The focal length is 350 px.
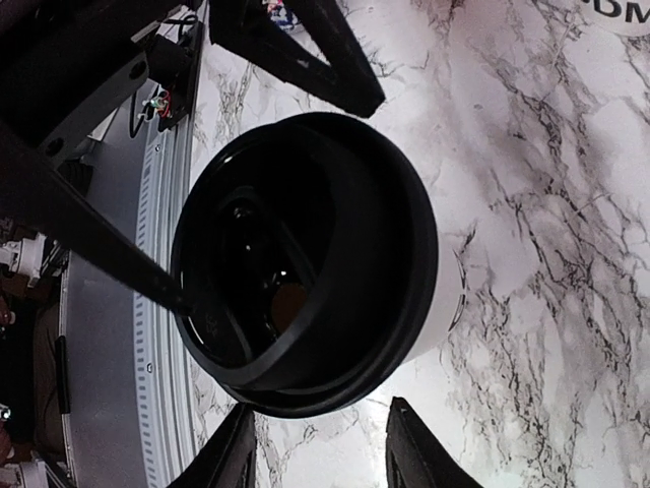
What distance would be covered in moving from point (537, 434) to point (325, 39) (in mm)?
186

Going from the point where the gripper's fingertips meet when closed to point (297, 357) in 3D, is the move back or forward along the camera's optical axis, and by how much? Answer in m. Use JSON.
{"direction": "back", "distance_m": 0.021}

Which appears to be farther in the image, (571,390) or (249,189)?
(571,390)

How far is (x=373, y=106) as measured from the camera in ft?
0.331

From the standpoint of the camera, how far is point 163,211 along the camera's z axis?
0.377 meters

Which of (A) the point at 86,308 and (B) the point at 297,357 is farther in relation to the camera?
(A) the point at 86,308

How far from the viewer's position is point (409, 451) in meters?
0.069

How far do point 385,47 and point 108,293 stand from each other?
46.6 centimetres

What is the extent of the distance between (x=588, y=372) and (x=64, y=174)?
32.36 inches

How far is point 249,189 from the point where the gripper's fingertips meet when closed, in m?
0.070

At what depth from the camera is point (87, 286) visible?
509 millimetres

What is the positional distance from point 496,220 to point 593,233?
2.07 inches

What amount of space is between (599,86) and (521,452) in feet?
0.645

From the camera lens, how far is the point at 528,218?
0.154 meters

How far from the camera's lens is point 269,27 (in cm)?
11.3

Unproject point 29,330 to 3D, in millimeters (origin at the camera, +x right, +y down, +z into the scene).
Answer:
(-826, 257, 751)

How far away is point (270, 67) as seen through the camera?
11.6cm

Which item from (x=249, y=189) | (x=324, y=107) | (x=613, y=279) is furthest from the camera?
(x=324, y=107)

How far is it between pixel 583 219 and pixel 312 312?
14.9cm

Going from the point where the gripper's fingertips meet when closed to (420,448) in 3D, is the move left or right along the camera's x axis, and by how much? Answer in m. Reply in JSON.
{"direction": "right", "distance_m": 0.022}

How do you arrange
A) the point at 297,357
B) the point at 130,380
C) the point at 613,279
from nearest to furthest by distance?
the point at 297,357 → the point at 613,279 → the point at 130,380

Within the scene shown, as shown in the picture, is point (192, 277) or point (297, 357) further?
point (192, 277)

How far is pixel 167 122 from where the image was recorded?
416mm

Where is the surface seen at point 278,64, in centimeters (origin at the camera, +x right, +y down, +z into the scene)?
(-1.3, -6.2, 11.3)

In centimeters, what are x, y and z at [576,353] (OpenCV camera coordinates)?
(12.1, 5.2, 12.6)

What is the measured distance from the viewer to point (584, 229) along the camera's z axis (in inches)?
5.33

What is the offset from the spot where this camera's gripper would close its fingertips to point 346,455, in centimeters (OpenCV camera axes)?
(1.7, 7.6, 8.9)
